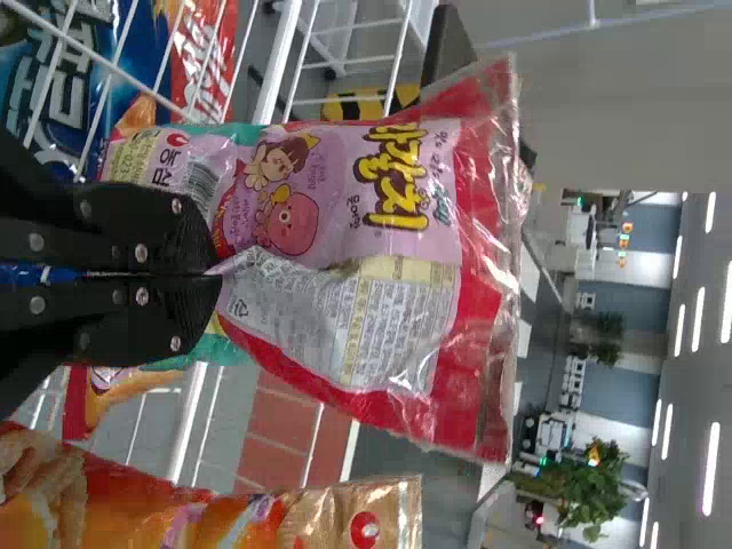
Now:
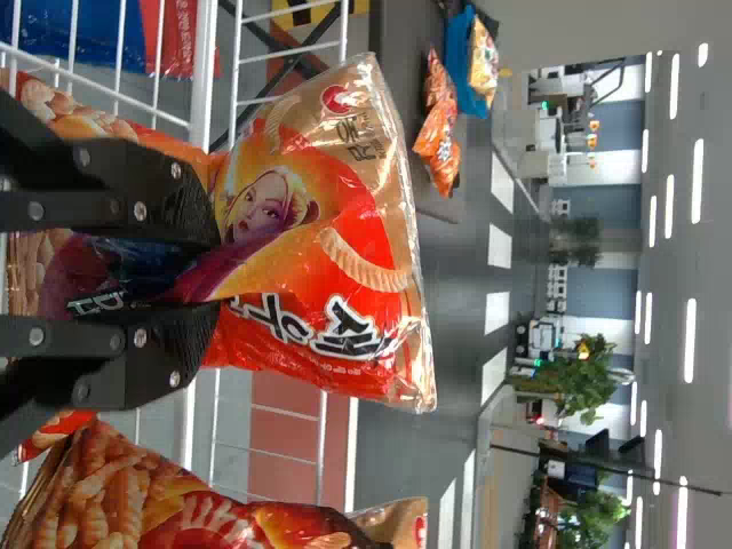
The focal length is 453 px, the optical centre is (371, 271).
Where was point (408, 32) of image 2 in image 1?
hidden
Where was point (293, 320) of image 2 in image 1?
moved
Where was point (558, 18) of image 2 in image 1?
[596, 149]
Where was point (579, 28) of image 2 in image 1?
[615, 160]
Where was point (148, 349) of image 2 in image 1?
on the gripper
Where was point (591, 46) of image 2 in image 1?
[627, 177]
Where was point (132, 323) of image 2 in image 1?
on the gripper
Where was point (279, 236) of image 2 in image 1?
moved
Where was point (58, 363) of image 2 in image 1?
on the gripper
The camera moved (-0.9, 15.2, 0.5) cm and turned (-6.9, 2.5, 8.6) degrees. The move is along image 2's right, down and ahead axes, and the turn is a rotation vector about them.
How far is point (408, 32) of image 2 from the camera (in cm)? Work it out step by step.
Match in image 1: hidden, so can't triangulate
Depth ≈ 107.9 cm
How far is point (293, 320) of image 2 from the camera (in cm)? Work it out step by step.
Match in image 1: it moved, so can't triangulate
Depth ≈ 16.3 cm
